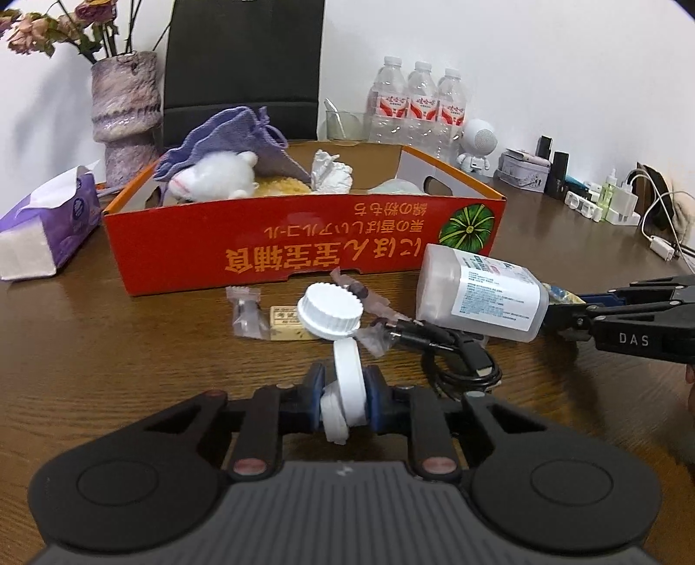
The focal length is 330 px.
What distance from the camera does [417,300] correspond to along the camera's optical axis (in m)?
0.227

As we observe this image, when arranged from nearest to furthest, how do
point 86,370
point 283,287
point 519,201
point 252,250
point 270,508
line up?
point 270,508 < point 86,370 < point 252,250 < point 283,287 < point 519,201

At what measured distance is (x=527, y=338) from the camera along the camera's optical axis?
0.616 feet

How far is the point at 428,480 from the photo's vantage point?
0.056 meters

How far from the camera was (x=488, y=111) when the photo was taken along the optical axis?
0.591 m

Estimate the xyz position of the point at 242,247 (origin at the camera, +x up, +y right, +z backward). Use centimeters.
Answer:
(3.2, -7.2, -21.8)

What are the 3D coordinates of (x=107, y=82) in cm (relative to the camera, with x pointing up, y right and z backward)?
(33.2, -37.7, -32.4)

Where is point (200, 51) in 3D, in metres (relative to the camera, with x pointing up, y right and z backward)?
(0.370, -0.223, -0.359)

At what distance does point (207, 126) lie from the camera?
0.609 ft

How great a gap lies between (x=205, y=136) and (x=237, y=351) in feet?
0.480

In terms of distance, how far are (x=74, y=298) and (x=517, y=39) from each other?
89.0 centimetres

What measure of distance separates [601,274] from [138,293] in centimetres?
50.4

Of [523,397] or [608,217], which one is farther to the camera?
[608,217]

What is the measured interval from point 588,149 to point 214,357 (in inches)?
40.10

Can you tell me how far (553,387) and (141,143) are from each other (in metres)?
0.632

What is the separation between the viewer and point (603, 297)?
18.6 centimetres

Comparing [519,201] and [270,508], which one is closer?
[270,508]

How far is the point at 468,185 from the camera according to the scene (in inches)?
12.13

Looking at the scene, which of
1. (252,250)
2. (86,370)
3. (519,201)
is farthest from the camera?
(519,201)

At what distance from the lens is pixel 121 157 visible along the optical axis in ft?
1.375

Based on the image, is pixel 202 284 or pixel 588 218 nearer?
pixel 202 284

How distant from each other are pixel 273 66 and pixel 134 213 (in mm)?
367

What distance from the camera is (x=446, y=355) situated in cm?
18.1
